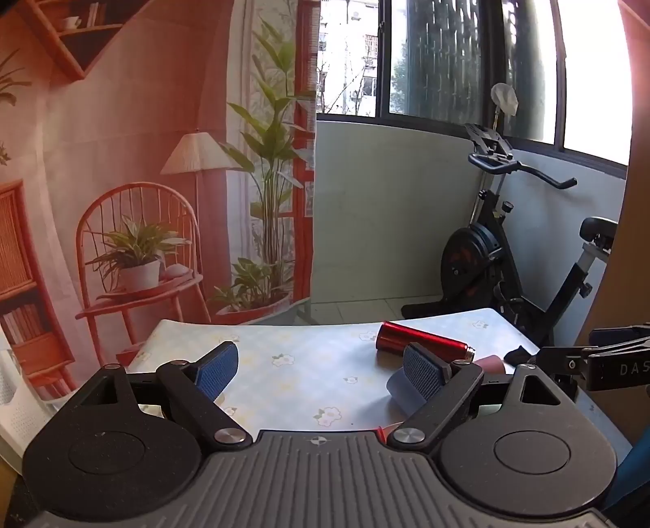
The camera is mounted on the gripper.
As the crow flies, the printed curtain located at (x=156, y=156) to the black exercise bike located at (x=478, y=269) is one hundred thirty-three centimetres.
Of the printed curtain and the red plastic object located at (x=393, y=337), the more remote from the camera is the printed curtain.
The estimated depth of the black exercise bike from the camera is one hundred twenty-four centimetres.
